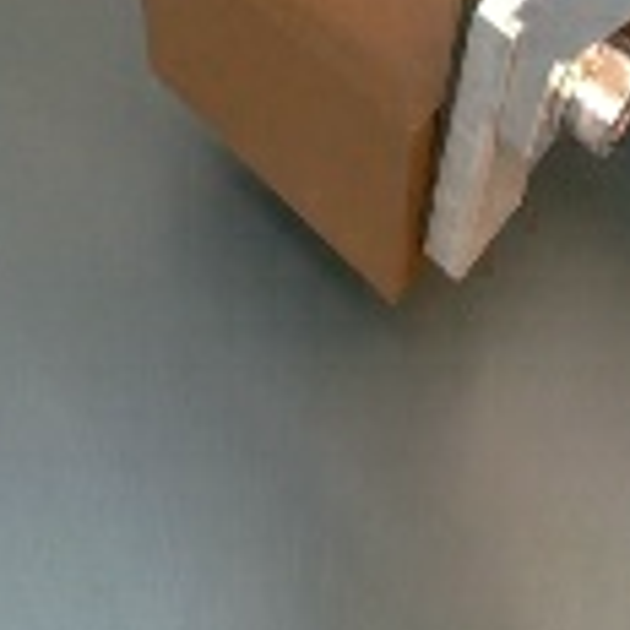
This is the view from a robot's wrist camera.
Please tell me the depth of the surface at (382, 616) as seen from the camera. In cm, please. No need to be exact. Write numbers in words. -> thirteen centimetres
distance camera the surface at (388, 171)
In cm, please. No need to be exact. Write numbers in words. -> thirteen centimetres
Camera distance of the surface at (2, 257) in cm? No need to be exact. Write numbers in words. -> sixteen centimetres
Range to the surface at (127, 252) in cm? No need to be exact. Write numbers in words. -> sixteen centimetres
